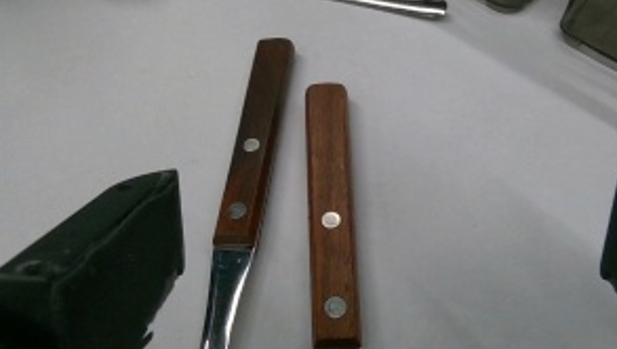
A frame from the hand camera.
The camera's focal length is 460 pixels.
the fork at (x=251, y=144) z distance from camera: 163 mm
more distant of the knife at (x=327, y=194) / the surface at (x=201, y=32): The surface at (x=201, y=32)
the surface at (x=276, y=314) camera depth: 135 mm
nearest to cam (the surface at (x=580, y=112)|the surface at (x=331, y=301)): The surface at (x=331, y=301)
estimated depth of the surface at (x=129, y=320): 70 mm
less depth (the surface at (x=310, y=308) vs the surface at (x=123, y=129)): The surface at (x=310, y=308)
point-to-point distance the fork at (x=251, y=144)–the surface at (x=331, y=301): 64 mm
